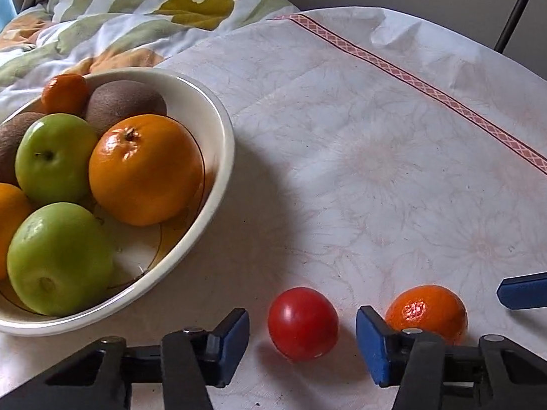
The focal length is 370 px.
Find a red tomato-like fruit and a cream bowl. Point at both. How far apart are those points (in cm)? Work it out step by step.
Red tomato-like fruit: at (302, 318), depth ≈ 15.0 cm
Cream bowl: at (146, 254), depth ≈ 18.8 cm
Difference in the image plane ≈ 8.7 cm
Depth difference = 18.8 − 15.0 = 3.8 cm
Distance = √(difference in the image plane² + depth difference²) = √(8.7² + 3.8²) = 9.5 cm
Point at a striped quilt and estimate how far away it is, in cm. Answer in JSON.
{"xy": [154, 22], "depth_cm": 63.4}
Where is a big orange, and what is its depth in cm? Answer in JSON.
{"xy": [146, 163], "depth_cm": 16.5}
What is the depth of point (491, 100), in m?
0.280
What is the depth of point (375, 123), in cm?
26.5
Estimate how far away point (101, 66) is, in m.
0.576
